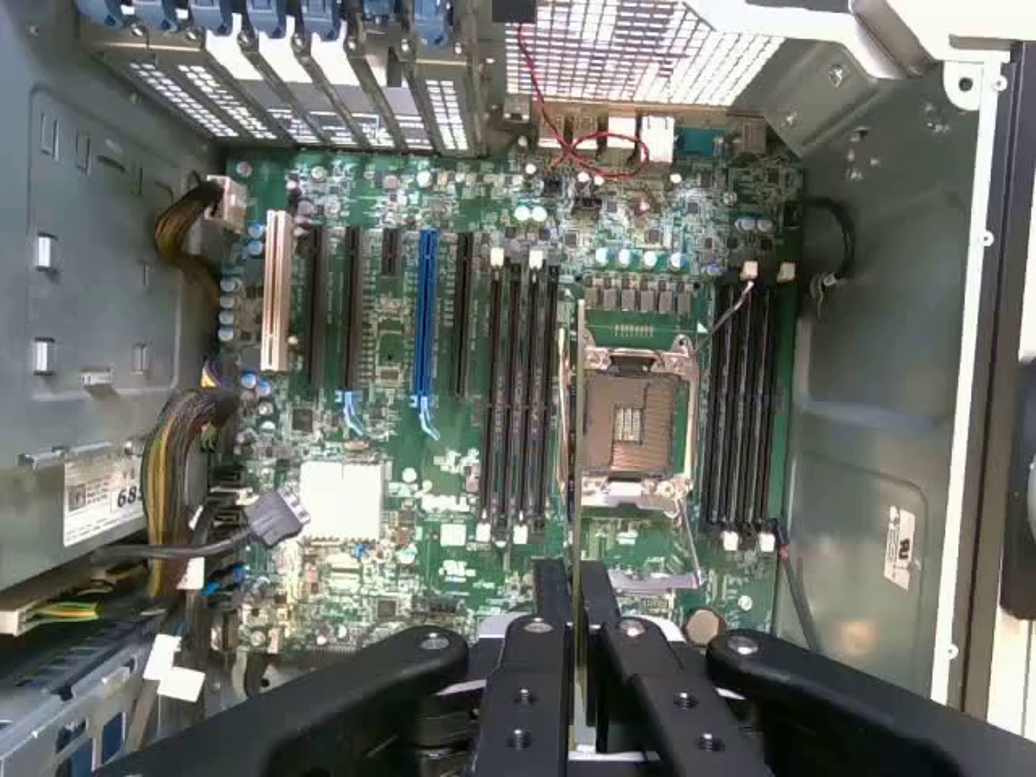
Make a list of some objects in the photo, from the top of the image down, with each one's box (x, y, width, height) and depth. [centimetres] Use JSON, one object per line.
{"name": "green motherboard", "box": [219, 151, 582, 503], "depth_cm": 34.9}
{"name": "yellow black cable bundle", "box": [155, 181, 68, 122], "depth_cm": 28.1}
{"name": "yellow black cable bundle", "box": [201, 359, 22, 29], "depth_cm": 31.8}
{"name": "metal CPU socket", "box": [584, 372, 94, 106], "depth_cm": 35.4}
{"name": "yellow black cable bundle", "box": [141, 388, 97, 209], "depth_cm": 27.5}
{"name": "black cable connector", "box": [244, 489, 65, 58], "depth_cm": 28.5}
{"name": "yellow black cable bundle", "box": [32, 601, 67, 22], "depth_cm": 28.2}

